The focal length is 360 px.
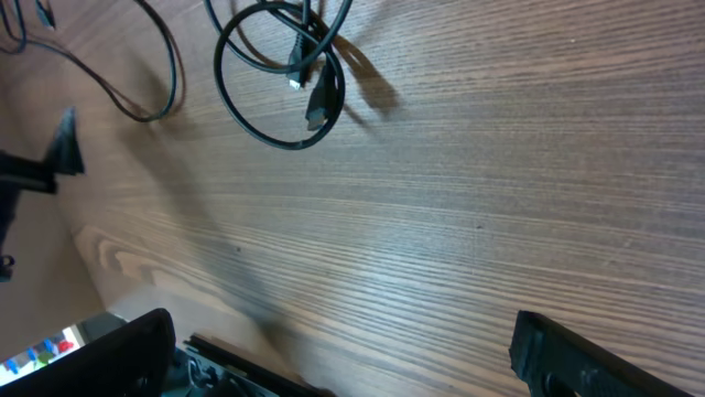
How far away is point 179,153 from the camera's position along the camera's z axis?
42.5 centimetres

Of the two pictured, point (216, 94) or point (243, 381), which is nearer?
point (216, 94)

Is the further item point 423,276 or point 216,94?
point 216,94

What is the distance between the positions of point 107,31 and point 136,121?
0.106 meters

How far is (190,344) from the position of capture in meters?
0.589

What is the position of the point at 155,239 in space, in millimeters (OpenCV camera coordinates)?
(-298, 65, 548)

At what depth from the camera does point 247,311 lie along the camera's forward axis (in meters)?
0.473

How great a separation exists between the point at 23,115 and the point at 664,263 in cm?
95.0

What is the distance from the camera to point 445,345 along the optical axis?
30.6 centimetres

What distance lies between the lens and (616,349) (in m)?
0.228

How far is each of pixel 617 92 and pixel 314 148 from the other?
0.209 m

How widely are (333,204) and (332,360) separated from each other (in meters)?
0.201

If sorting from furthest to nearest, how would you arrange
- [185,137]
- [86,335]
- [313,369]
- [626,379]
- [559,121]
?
[86,335] > [313,369] > [185,137] > [559,121] > [626,379]

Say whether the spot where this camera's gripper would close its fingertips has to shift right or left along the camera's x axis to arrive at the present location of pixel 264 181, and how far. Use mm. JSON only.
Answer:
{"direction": "left", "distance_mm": 84}

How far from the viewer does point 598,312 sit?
0.741 feet

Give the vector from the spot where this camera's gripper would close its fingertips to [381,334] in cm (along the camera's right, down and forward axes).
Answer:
(3.2, 9.8, 25.1)

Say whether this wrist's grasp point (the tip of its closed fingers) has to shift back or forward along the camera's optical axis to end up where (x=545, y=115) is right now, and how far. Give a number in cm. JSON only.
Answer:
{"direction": "forward", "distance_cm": 10.8}

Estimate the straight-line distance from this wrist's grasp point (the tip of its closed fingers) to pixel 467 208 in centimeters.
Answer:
17.8

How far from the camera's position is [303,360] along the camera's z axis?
1.445 ft

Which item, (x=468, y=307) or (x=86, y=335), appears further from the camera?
(x=86, y=335)

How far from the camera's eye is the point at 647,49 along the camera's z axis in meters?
0.169

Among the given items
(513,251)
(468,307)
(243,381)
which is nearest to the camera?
(513,251)

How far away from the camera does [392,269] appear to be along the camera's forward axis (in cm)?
30.7

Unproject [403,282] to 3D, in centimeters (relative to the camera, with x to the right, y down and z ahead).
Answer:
(4.7, 7.3, 30.6)

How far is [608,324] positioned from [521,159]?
0.120 meters

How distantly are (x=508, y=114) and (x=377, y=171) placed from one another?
0.103 m

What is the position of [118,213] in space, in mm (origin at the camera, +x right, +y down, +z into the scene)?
(-385, 26, 592)
